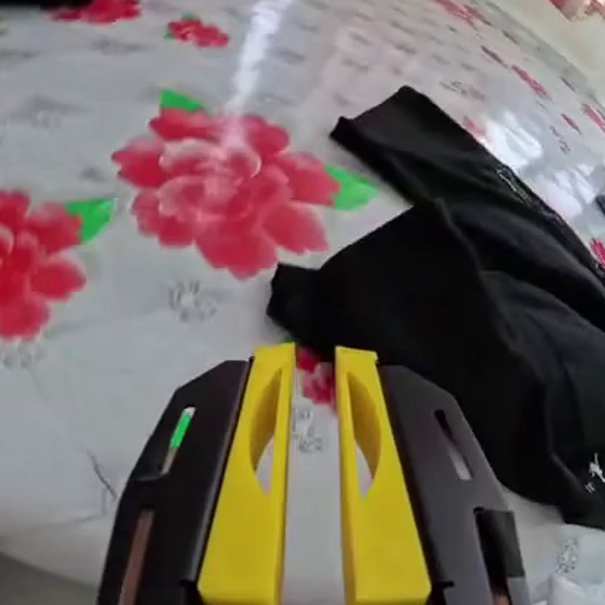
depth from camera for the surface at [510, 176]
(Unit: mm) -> 553 mm
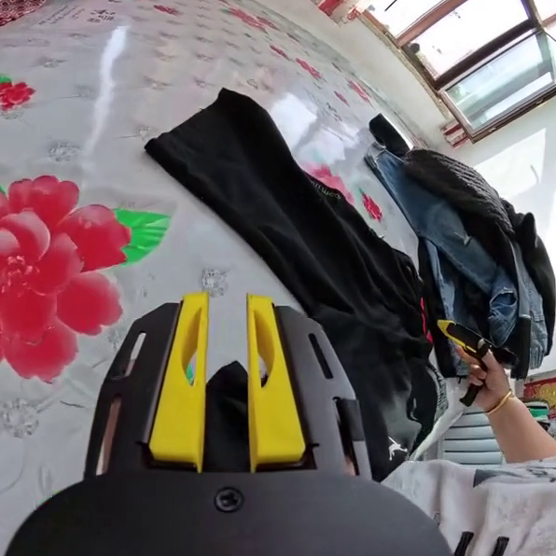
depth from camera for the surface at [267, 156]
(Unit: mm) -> 395 mm
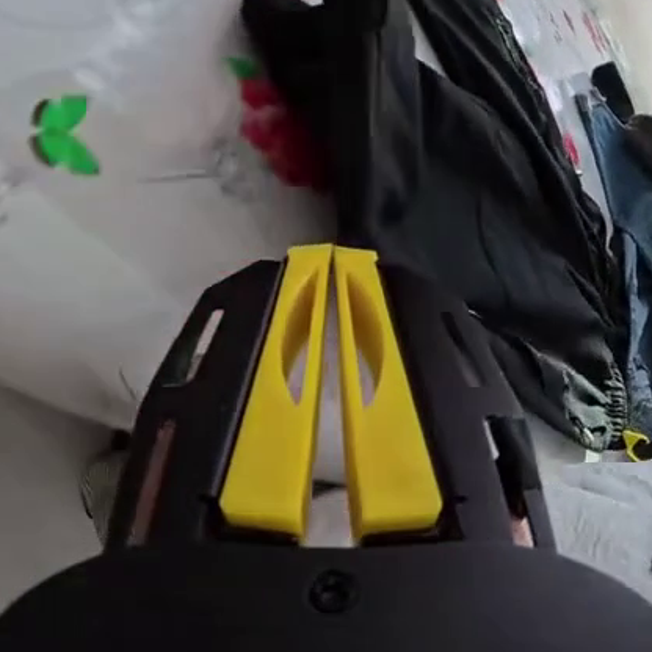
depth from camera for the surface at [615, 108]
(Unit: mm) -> 948 mm
